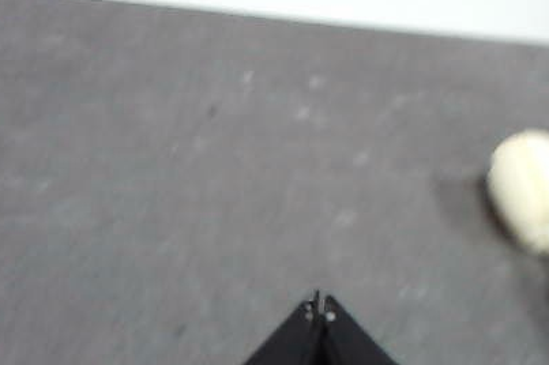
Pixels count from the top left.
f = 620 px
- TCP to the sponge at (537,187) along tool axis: 0.25 meters
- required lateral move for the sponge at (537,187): Right
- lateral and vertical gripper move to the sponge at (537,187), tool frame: Right: 0.14 meters, down: 0.06 meters
